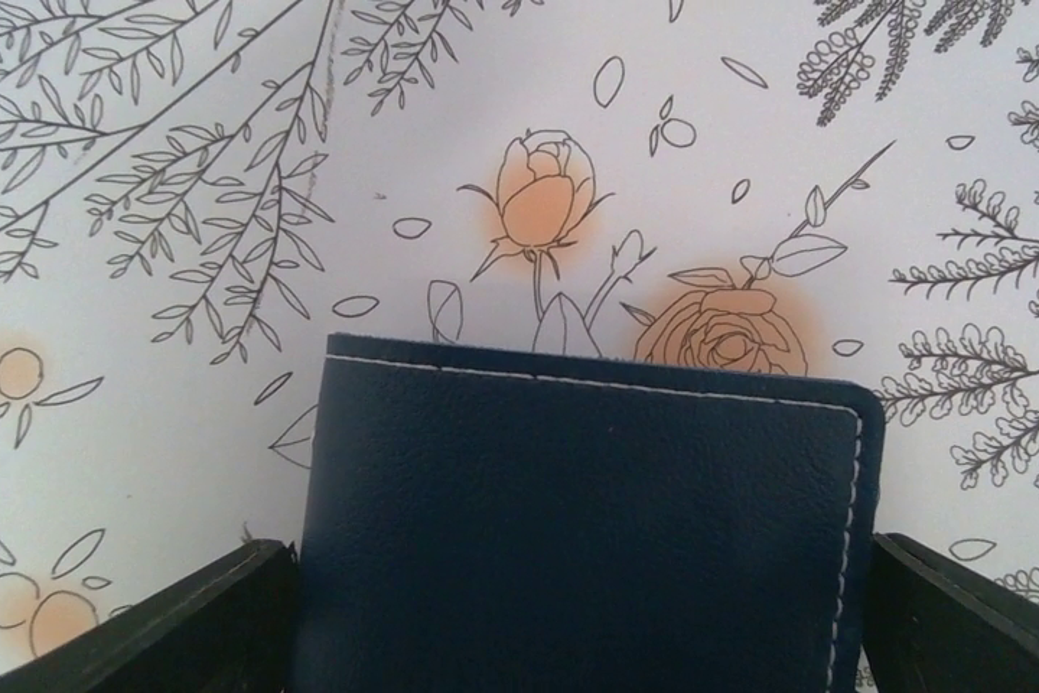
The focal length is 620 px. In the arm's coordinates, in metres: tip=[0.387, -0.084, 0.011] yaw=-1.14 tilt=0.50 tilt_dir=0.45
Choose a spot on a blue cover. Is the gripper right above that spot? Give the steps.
Blue cover: at (590, 526)
Spot straight below the gripper: (582, 572)
Gap right in the image ≈ 0.002 m
Gap up in the image ≈ 0.010 m
Image right, in the arm's axes = (cos(yaw), sin(yaw)) = (cos(-1.14), sin(-1.14)) = (0.418, -0.909)
Image up, in the arm's axes = (-sin(yaw), cos(yaw)) = (0.909, 0.418)
Move = gap right × image right + gap up × image up = 0.002 × (0.418, -0.909) + 0.010 × (0.909, 0.418) = (0.010, 0.002) m
New position = tip + move = (0.387, -0.084) + (0.010, 0.002) = (0.397, -0.082) m
Distance to move = √(0.010² + 0.002²) = 0.010 m
Lined up (within 0.02 m)? 0.010 < 0.02, so yes
